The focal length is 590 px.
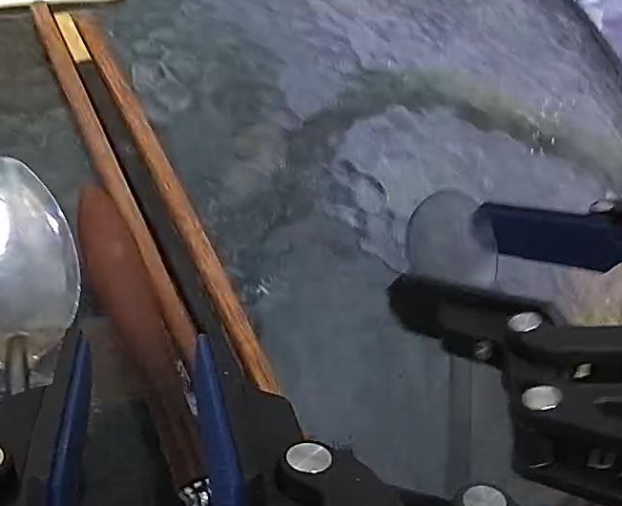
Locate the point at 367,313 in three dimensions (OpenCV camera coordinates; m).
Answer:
(0.018, 0.019, 0.181)

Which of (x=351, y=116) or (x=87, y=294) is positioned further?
(x=351, y=116)

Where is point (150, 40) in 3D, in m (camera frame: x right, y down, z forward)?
(-0.063, -0.086, 0.220)

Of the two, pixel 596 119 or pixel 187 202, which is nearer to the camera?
pixel 187 202

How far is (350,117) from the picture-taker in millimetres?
230

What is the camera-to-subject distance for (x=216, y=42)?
0.760 feet

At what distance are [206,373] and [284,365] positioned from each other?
60mm

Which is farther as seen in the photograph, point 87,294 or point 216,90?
point 216,90

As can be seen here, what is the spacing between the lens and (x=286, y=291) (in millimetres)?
175

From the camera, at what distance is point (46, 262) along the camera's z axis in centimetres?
13.8

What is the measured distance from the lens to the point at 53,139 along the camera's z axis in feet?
0.584

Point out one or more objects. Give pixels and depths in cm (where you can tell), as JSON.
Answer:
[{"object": "round glass table", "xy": [332, 37]}, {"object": "brown-handled spoon", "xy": [131, 285], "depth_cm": 14.7}, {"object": "steel spoon", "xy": [11, 245], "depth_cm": 13.4}]

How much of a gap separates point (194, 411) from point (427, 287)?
0.071 metres

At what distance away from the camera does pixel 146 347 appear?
142mm

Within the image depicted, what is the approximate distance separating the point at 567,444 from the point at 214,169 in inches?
5.46

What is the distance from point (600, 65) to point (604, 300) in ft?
0.665

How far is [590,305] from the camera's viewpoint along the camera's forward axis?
8.68 inches

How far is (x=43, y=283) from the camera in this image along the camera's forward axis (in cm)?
13.7
